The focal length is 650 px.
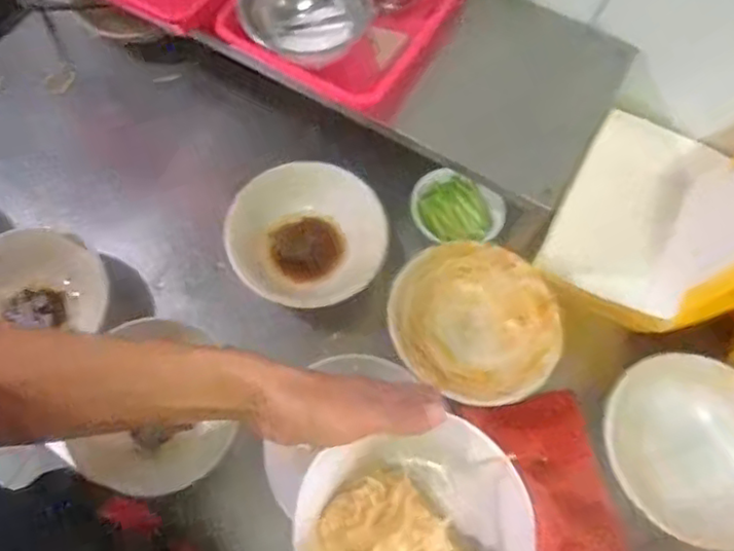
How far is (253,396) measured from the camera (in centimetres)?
44.9

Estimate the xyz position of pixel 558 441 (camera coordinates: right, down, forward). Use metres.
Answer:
(0.179, 0.156, 0.648)

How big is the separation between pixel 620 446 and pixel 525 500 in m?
0.191

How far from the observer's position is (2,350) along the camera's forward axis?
413 millimetres

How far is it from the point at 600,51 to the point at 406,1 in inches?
7.90

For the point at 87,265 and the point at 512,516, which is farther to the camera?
the point at 87,265

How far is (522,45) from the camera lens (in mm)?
654

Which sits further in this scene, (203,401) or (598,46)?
(598,46)

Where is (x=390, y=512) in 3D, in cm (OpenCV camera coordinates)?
(1.4, 16.2, 46.2)

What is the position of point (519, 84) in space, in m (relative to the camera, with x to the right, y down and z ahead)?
(0.156, -0.198, 0.680)

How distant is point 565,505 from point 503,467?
0.618 feet

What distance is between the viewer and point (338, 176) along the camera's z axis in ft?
2.219

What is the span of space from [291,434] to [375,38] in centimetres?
38.2

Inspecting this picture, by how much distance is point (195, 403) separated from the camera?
446 millimetres

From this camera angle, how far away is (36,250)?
24.68 inches

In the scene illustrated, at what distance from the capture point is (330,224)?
685 mm

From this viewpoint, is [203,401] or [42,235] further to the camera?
[42,235]

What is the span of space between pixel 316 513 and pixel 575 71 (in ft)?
1.606

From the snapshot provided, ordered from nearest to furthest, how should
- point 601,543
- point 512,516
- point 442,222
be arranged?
point 512,516
point 601,543
point 442,222

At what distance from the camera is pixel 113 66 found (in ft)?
2.455

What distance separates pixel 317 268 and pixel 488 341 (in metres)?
0.185

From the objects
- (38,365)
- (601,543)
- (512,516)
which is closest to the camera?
(38,365)

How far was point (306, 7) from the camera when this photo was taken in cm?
60.9
